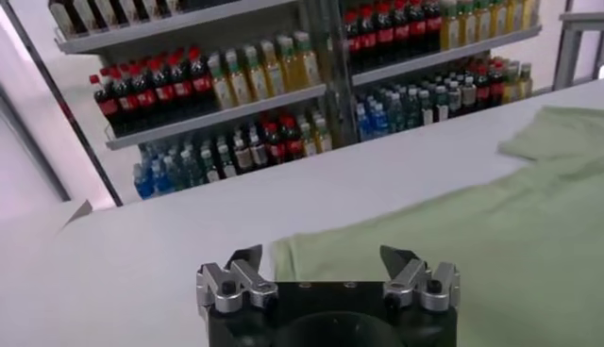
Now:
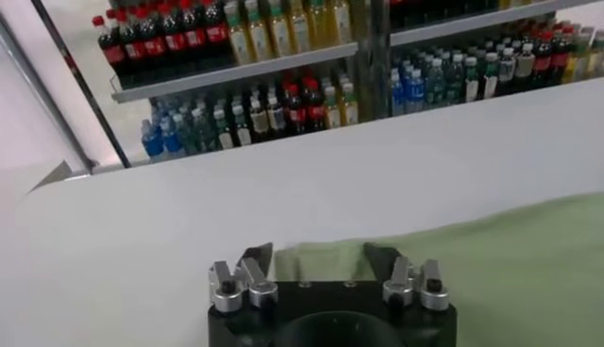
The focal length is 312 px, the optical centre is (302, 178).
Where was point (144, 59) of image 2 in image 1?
[137, 110]
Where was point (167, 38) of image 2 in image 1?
[157, 90]
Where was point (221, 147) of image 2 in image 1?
[209, 182]
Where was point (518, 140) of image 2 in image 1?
[439, 153]
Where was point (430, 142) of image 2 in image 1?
[379, 159]
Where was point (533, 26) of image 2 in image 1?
[472, 63]
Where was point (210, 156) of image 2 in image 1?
[214, 183]
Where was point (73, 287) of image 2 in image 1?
[126, 280]
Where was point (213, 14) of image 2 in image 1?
[198, 68]
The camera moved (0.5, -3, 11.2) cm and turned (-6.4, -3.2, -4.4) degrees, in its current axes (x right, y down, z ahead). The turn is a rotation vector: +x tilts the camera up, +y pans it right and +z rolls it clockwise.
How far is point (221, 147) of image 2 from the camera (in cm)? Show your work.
In image 1: (209, 182)
Lens distortion: small
Without the rotation = (209, 182) rotated by (6.4, 3.2, 4.4) degrees = (228, 141)
Disparity in x = 228 - 221 = 7 px, too small to triangulate
Depth ≈ 125.7 cm
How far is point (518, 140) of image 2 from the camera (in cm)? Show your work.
In image 1: (439, 153)
Lens distortion: small
Without the rotation = (439, 153) rotated by (6.4, 3.2, 4.4) degrees = (465, 128)
Disparity in x = 465 - 518 = -53 px
Pixels from centre = 465 - 302 = 163 px
Depth = (focal length * move right - pixels from centre * move ahead) / disparity = (312 * 0.5 - 163 * 11.2) / (-53) = (156 - 1825.6) / (-53) = -1669.6 / (-53) = 31.5 cm
